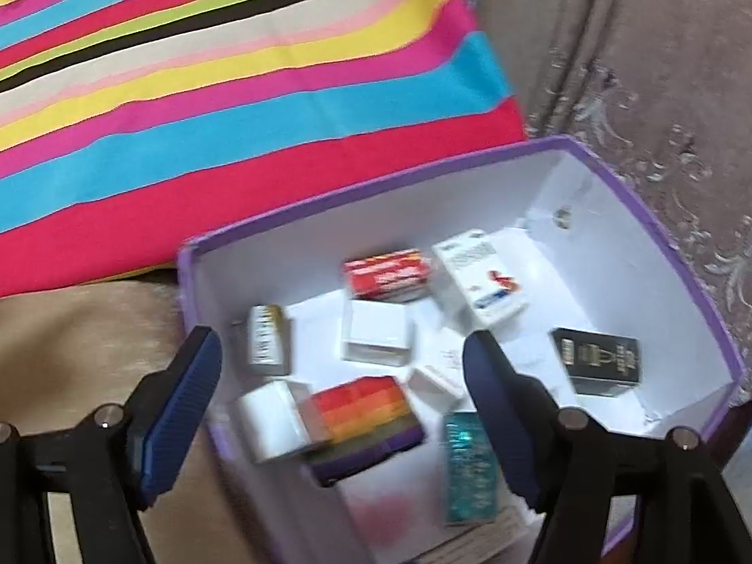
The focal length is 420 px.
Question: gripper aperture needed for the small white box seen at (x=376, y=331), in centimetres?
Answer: 4.8

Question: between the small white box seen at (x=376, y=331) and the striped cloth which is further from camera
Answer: striped cloth

